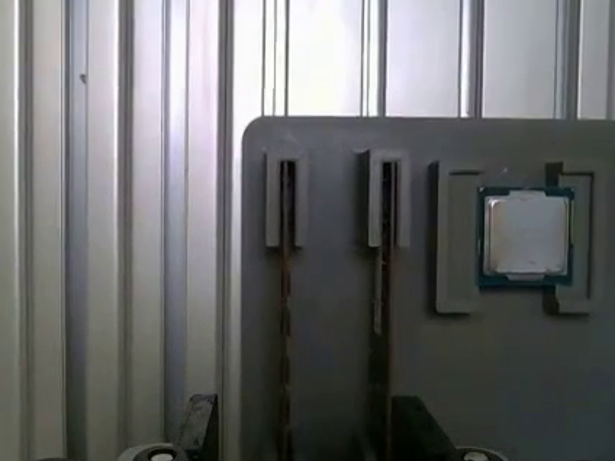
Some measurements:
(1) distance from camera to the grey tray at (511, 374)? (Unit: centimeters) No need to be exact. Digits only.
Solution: 23
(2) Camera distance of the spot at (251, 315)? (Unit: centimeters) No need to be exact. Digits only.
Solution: 22
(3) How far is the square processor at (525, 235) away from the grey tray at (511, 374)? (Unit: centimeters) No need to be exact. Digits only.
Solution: 6
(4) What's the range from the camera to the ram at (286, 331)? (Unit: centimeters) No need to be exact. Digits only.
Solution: 22
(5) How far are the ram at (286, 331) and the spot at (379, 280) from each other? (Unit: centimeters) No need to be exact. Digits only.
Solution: 4
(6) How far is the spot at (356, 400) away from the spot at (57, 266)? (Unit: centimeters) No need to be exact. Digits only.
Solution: 13
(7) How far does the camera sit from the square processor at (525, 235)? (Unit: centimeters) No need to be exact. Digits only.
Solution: 22
